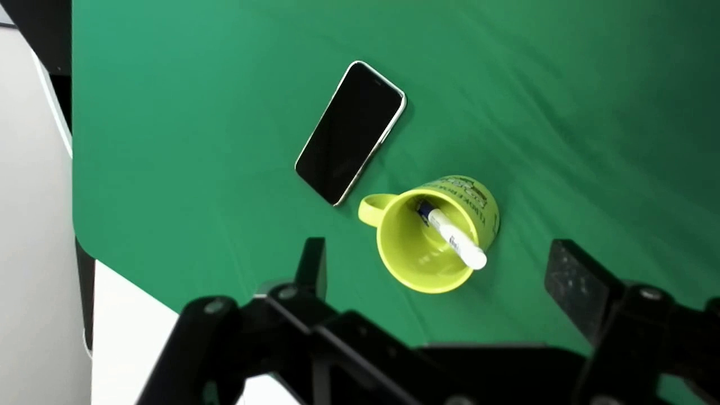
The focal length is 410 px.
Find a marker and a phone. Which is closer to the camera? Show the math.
Marker: at (468, 251), depth ≈ 29.6 cm
Phone: at (366, 106), depth ≈ 42.8 cm
Depths: 29.6 < 42.8
Closer: marker
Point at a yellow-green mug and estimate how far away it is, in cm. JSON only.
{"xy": [421, 259], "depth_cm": 37.4}
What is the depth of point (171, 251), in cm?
64.1
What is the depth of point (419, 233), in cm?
39.2
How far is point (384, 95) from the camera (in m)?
0.417
